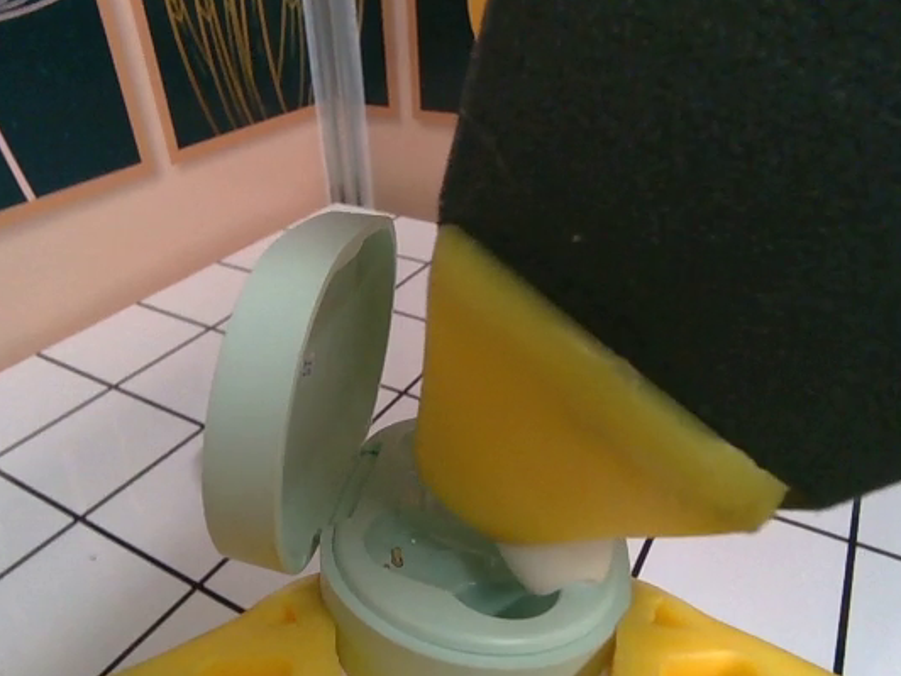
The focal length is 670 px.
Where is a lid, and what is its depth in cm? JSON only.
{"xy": [329, 365], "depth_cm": 10.1}
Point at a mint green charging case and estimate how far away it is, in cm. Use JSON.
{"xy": [464, 656], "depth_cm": 6.9}
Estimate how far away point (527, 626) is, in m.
0.07
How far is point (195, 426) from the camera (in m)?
0.47
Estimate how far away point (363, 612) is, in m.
0.07
